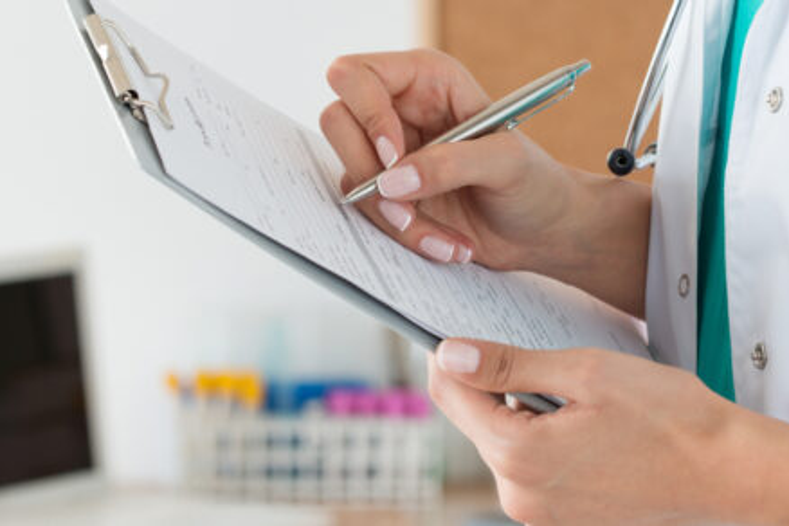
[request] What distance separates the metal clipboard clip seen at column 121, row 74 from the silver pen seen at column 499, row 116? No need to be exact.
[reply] 8 inches.
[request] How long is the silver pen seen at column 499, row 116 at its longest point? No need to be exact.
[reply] 6 inches.
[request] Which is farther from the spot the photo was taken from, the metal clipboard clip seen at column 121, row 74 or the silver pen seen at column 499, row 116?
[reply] The silver pen.
